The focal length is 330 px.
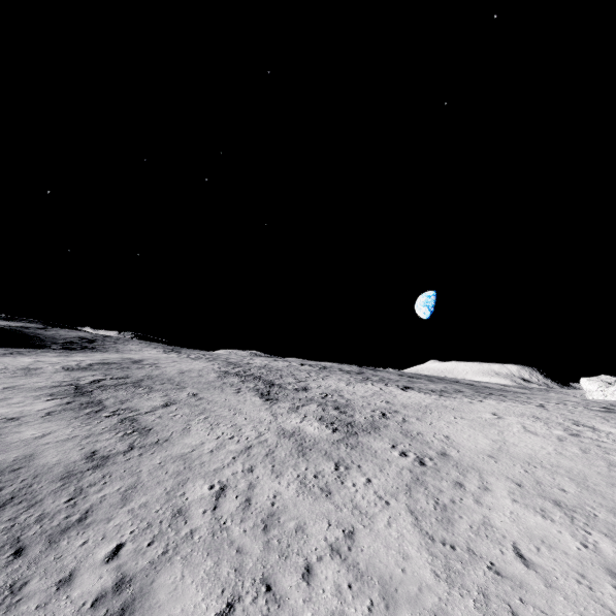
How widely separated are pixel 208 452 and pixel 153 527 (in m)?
5.62

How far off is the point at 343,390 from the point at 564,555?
26346 millimetres

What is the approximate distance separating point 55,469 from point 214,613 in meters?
9.78

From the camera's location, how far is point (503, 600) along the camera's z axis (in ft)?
25.5

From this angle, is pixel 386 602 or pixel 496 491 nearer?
pixel 386 602

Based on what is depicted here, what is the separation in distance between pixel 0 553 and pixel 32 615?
2.75 metres

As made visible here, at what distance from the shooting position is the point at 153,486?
12.2 m

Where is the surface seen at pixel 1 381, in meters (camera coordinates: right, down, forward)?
(-24.00, 5.87, 25.17)

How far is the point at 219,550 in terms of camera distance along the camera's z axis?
358 inches

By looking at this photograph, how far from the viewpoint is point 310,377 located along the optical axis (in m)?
46.2

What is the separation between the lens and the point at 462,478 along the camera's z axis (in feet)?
45.2

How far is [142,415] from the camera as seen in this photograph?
20359mm

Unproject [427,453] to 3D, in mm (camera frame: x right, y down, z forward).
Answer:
(5839, 7230, 16415)

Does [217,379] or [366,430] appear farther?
[217,379]

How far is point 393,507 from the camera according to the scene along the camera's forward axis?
37.8 ft

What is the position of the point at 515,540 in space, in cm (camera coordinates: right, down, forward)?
(604, 684, 987)

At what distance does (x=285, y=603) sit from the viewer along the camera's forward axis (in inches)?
297

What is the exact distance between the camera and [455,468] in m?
14.7

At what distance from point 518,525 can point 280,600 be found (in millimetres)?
7774

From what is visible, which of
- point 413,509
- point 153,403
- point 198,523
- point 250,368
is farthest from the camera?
point 250,368

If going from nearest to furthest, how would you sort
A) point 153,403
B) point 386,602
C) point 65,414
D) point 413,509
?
point 386,602 < point 413,509 < point 65,414 < point 153,403

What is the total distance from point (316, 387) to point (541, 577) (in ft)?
92.4
